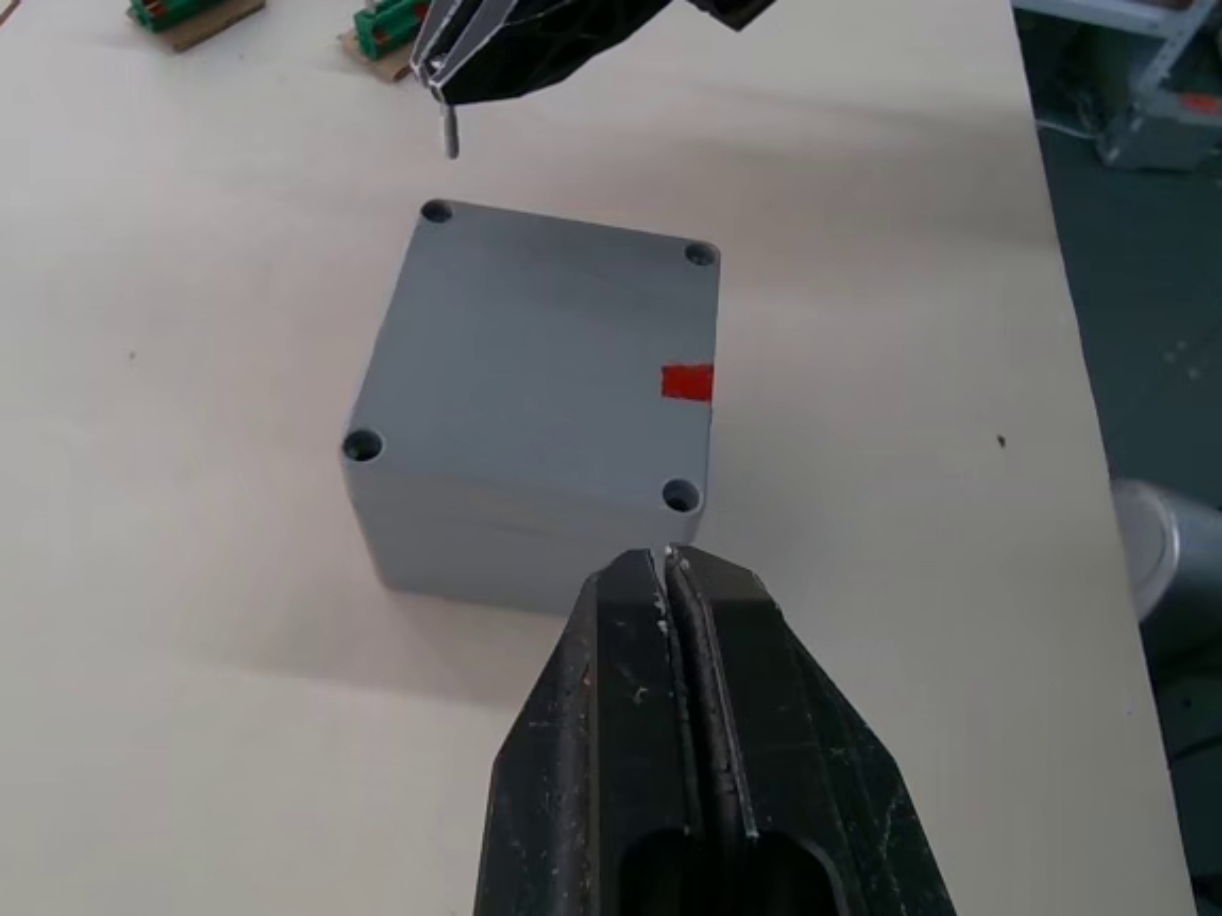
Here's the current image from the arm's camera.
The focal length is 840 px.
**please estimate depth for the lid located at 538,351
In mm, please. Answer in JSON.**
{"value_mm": 169}

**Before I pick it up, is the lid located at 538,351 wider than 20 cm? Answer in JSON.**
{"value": false}

